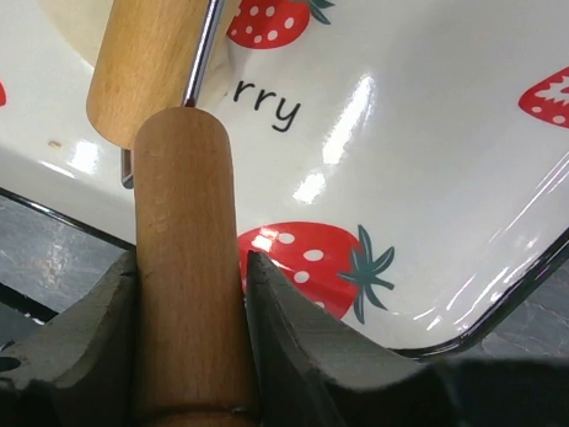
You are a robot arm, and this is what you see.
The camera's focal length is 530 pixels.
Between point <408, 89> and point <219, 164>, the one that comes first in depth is point <219, 164>.
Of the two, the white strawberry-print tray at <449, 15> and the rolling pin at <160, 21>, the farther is the white strawberry-print tray.
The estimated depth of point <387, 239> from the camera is 0.264m.
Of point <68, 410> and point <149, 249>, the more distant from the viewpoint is point <149, 249>.
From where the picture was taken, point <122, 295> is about 0.105m away.
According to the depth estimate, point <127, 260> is 0.130m from the camera.
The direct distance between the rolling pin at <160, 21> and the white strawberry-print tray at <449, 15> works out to 0.105m.
